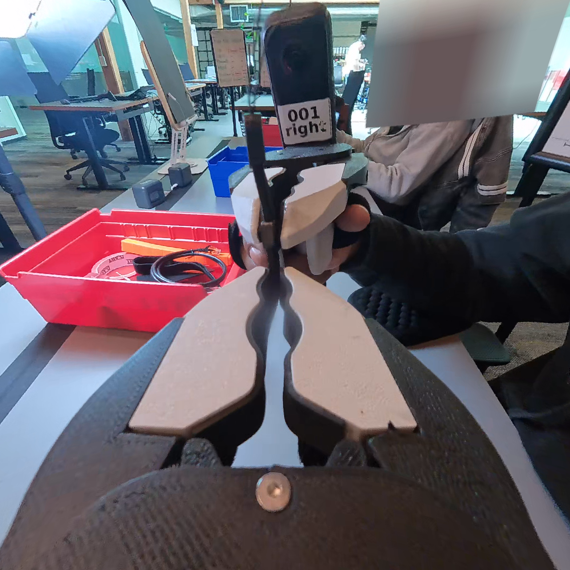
What's the camera depth reading for the red bin located at (x=108, y=297), in centimeters? Roughly is fine. Don't use digits. Thirty-eight centimetres
What's the camera depth reading for the seated person located at (x=418, y=168), in centimeters? Roughly is fine. Don't use digits. Ninety-two centimetres
What's the camera depth reading for the point at (x=534, y=346), in centimeters? Roughly is fine. Don't use digits. One hundred thirty-nine centimetres
